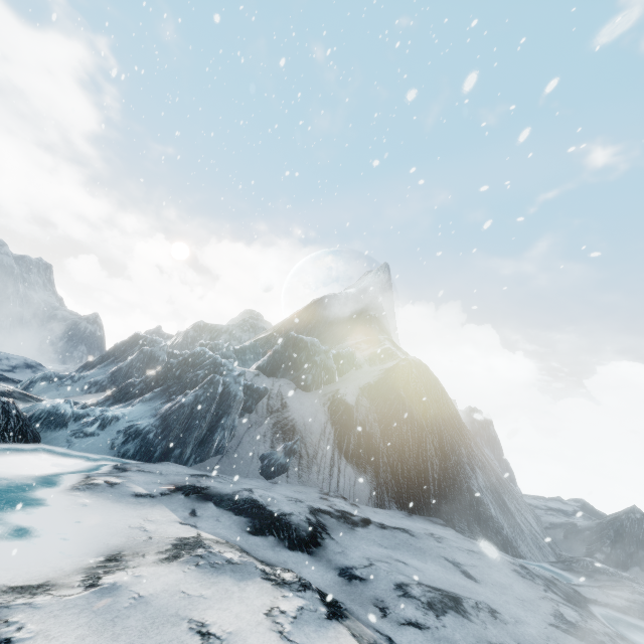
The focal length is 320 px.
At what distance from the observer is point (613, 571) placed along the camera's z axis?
50.0ft

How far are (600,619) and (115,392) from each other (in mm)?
21031

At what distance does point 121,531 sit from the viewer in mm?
6418

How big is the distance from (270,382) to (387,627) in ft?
59.6

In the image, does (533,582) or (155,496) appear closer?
(155,496)

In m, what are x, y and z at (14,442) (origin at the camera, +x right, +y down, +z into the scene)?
(-10.19, 3.99, 10.67)

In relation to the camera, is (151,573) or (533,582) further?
(533,582)

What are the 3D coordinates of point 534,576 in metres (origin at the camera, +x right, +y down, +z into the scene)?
(7.06, 8.43, 10.69)

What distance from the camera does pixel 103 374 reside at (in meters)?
26.2

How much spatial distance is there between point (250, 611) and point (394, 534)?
8.88 meters

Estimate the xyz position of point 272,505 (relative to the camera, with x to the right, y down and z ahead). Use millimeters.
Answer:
(-1447, 5333, 9352)

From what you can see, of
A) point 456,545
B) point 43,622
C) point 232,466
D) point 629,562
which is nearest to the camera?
point 43,622

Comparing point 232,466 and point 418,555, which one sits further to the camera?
point 232,466

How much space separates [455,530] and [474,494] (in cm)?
309

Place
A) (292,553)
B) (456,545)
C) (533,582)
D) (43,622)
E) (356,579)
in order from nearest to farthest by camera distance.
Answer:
(43,622) → (356,579) → (292,553) → (533,582) → (456,545)

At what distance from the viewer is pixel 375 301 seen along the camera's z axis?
150 ft

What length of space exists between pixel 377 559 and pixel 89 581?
22.0 feet

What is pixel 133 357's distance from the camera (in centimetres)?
2778

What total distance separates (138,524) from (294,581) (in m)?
3.93

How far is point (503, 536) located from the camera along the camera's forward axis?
1605 cm

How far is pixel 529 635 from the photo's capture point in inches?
257

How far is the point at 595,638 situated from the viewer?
7.12m

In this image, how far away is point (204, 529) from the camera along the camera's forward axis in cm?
733
